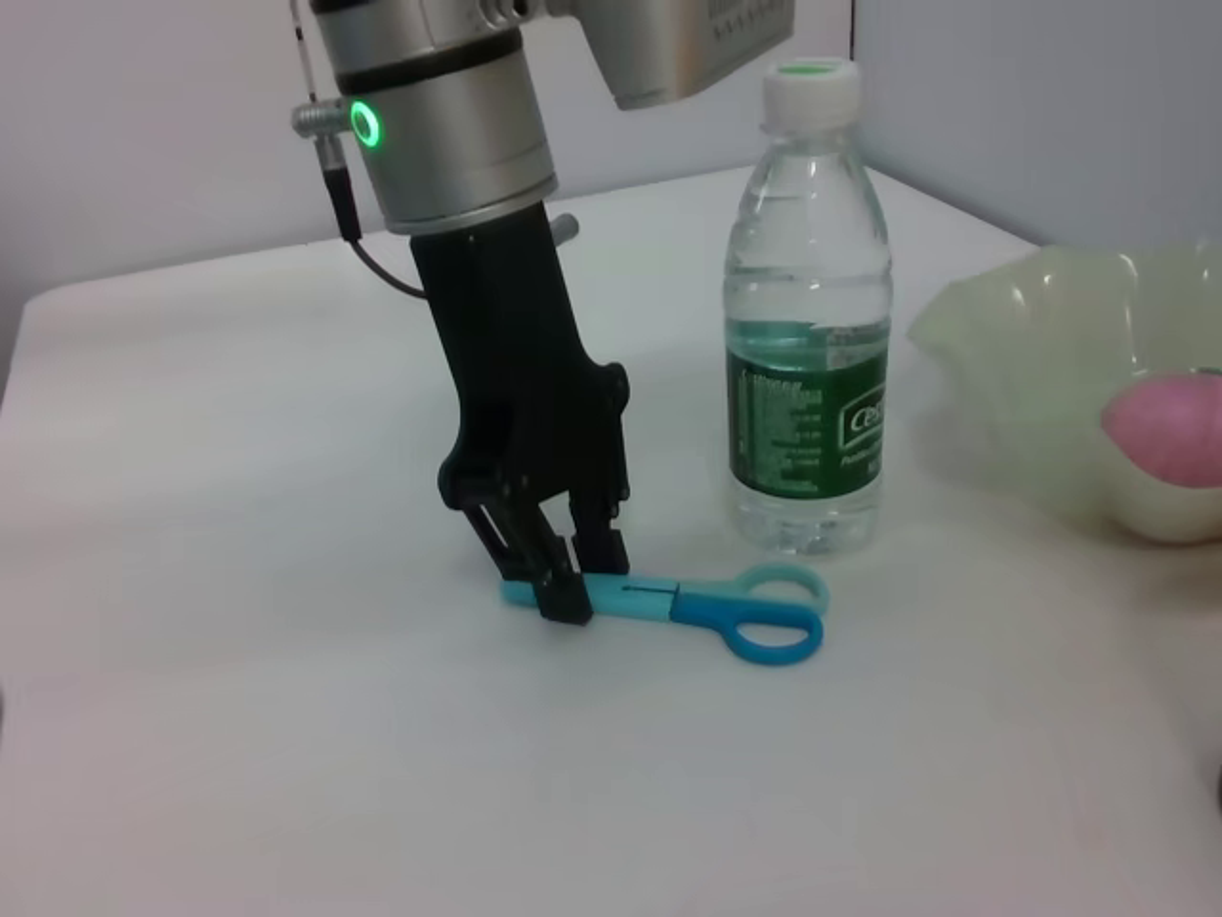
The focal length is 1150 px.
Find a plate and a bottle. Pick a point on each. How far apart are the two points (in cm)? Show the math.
Plate: pixel (1070, 365), depth ≈ 54.4 cm
Bottle: pixel (806, 325), depth ≈ 40.4 cm
Gap across the image ≈ 14.5 cm
Depth gap = 54.4 − 40.4 = 14.0 cm
Straight-line distance = √(gap across the image² + depth gap²) = √(14.5² + 14.0²) = 20.2 cm
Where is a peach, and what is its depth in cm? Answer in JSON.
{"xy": [1169, 426], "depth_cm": 41.5}
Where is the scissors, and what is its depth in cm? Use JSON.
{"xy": [716, 612], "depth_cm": 41.8}
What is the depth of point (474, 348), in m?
0.35
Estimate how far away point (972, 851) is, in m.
0.32
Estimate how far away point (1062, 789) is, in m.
0.34
